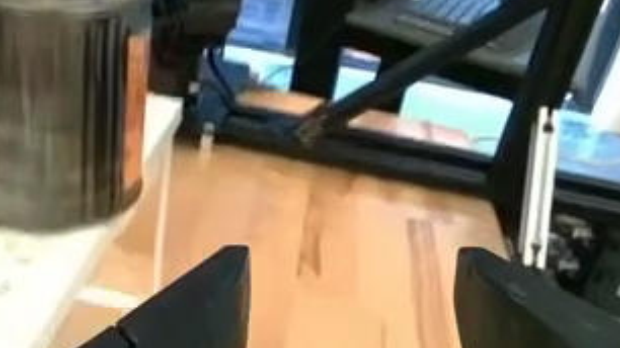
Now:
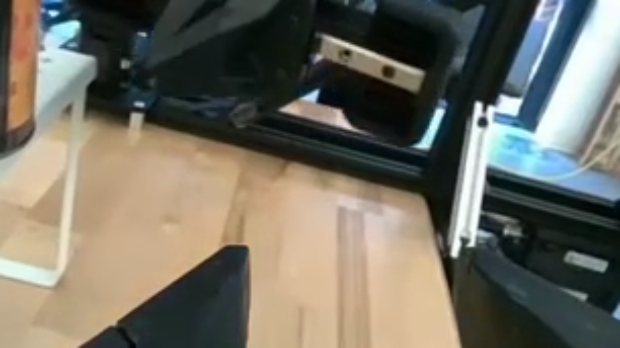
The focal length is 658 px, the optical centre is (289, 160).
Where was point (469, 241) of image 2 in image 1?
[540, 248]
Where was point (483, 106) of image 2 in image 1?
[548, 111]
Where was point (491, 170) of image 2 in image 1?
[558, 174]
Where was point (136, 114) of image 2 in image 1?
[206, 137]
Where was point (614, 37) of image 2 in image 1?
out of view
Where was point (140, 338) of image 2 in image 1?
on the gripper
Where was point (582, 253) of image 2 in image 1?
out of view
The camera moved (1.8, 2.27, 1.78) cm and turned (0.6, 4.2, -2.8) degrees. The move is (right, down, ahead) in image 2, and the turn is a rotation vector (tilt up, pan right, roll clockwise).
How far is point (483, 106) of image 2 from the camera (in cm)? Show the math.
In image 1: (548, 111)
Lens distortion: small
Corrected for the turn = (548, 111) rotated by (-0.6, -4.2, 2.8) degrees = (495, 130)
Disparity in y = 130 − 106 = 24 px
Pixels from centre = 130 − 160 = -30 px
Depth = (focal length × move down − pixels from centre × move ahead) / disparity = (658 × 2.27 − (-30) × 1.78) / 24 = (1493.66 − (-53.4)) / 24 = 1547.06 / 24 = 64.5 cm
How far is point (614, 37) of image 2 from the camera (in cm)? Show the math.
In image 1: out of view, so can't triangulate
Depth ≈ 333.0 cm
